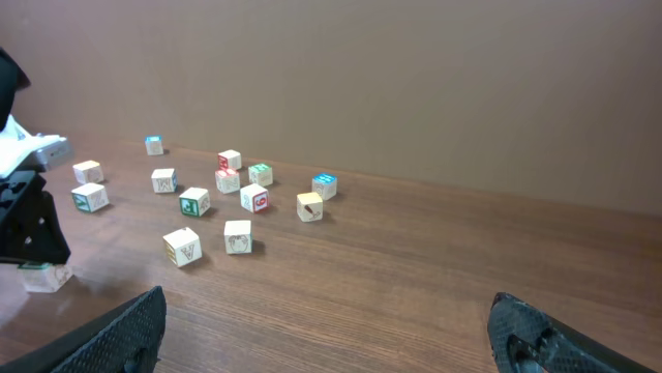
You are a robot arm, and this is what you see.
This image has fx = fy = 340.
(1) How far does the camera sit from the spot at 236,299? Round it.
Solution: Maybe 13in.
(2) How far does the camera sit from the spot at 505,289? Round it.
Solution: Maybe 15in.
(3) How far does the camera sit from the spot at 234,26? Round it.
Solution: Maybe 23in.
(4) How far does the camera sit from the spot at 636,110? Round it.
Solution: Maybe 19in.
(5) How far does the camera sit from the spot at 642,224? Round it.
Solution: Maybe 20in.
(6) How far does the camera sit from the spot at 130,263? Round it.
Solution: Maybe 15in.
